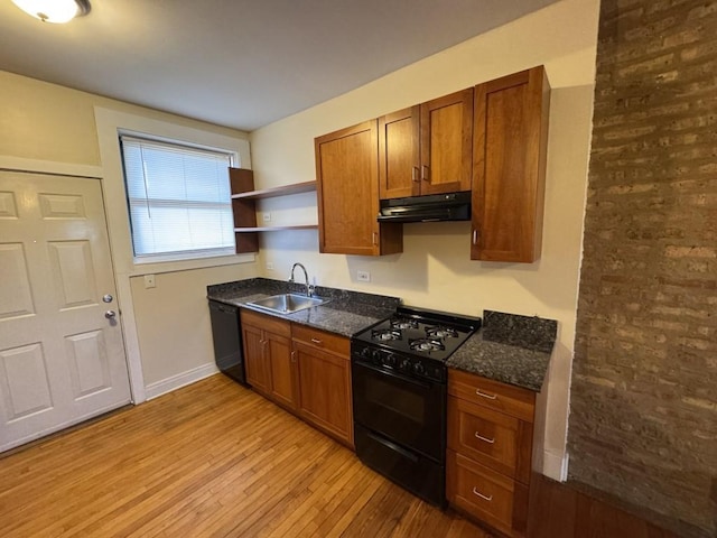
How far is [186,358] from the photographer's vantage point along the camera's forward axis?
120 inches

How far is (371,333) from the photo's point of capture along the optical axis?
6.41 feet

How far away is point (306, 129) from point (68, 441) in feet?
10.4

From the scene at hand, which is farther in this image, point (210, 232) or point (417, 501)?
point (210, 232)

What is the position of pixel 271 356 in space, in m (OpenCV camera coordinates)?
(-0.73, 0.74, 2.55)

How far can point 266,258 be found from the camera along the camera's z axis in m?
3.52

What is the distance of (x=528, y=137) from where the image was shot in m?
1.44

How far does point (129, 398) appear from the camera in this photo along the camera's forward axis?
2.72 meters

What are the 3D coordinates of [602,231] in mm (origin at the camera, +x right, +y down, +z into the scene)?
(1264, -195, 1565)

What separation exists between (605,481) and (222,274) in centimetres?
347

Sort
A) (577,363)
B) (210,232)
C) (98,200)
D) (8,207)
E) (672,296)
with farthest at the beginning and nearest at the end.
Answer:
(210,232) → (98,200) → (8,207) → (577,363) → (672,296)

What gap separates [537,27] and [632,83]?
561 millimetres

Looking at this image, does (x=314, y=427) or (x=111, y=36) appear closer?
(x=111, y=36)

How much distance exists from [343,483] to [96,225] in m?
2.70

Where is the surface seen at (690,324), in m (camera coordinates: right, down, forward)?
(1.56, 0.26, 1.42)

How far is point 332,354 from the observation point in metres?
2.07

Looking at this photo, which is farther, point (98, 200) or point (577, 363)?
point (98, 200)

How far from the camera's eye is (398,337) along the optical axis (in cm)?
187

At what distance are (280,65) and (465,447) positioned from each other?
2.55 meters

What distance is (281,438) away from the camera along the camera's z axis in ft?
7.47

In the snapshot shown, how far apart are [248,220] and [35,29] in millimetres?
2005

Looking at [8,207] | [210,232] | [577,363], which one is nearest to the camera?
[577,363]

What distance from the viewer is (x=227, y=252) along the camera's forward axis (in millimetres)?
3354
